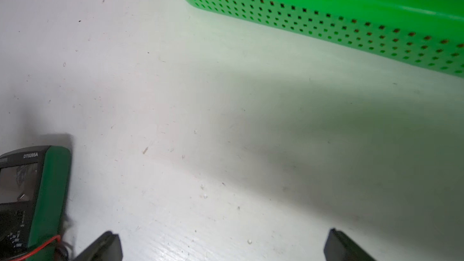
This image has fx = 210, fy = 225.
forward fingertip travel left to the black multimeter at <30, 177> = 11 cm
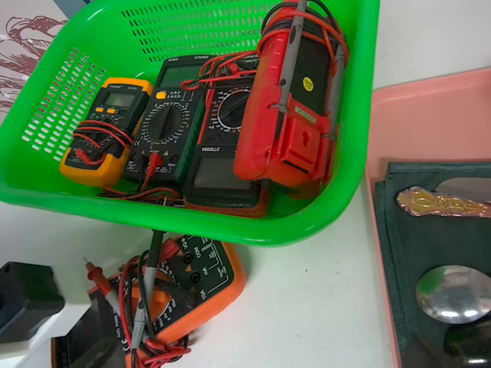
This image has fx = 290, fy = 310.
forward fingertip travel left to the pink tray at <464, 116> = 22 cm
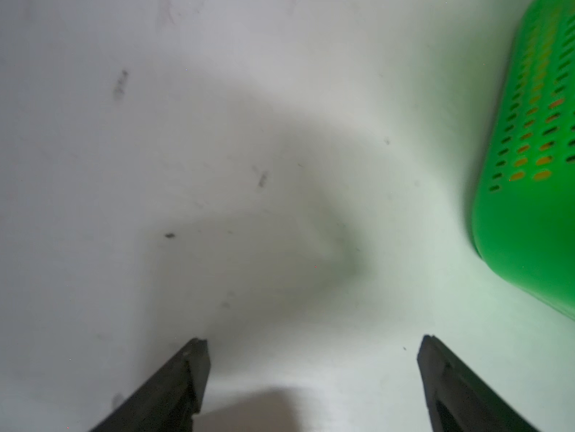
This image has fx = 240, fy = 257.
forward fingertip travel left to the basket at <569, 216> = 2 cm
